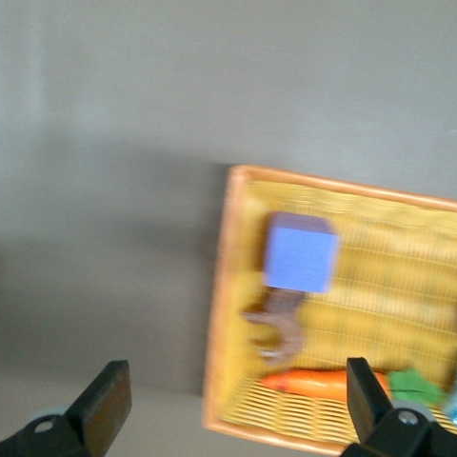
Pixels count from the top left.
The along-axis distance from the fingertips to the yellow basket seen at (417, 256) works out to 0.24 m.
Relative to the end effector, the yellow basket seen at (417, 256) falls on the right.
